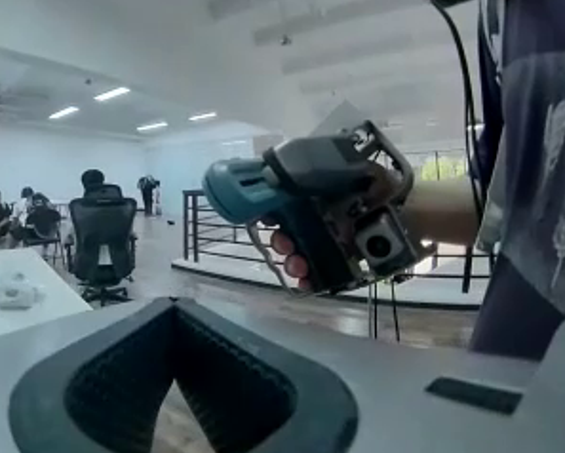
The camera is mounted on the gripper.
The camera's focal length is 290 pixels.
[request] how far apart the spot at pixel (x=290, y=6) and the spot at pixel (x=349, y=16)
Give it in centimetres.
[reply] It's about 79.8 centimetres.
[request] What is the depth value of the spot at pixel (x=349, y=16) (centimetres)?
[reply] Maybe 335.4 centimetres.
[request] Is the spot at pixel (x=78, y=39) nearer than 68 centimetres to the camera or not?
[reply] no
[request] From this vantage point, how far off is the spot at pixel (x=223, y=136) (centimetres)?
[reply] The depth is 465.2 centimetres.
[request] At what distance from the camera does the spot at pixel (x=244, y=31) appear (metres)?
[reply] Close to 3.638 metres.
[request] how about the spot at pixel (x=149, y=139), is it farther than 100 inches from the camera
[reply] yes
